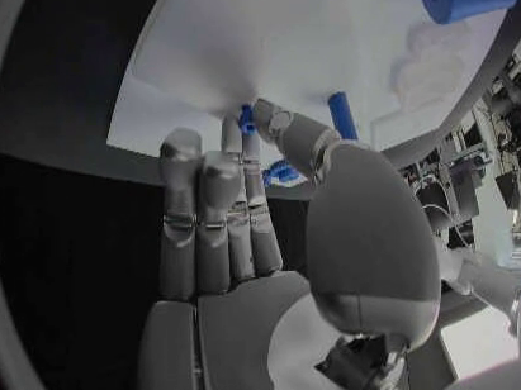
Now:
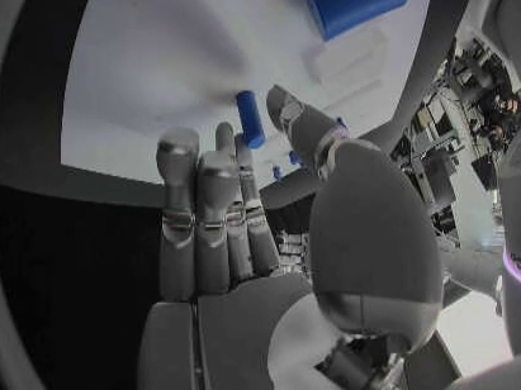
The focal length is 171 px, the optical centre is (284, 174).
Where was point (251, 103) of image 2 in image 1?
[344, 104]
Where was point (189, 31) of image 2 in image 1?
[317, 15]
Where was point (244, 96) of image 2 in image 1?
[338, 98]
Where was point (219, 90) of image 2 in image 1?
[316, 83]
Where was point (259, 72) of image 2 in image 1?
[356, 73]
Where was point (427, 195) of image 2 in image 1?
[451, 206]
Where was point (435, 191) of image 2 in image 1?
[460, 203]
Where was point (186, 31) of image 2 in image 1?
[314, 14]
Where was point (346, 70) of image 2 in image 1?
[420, 83]
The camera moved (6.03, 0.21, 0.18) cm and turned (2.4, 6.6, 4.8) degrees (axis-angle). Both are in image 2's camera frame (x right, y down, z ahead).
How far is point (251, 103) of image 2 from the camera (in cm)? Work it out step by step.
Match in image 1: (344, 104)
Lens distortion: too large to triangulate
Depth ≈ 14.0 cm
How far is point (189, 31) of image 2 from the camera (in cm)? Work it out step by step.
Match in image 1: (317, 15)
Lens distortion: too large to triangulate
Depth ≈ 8.0 cm
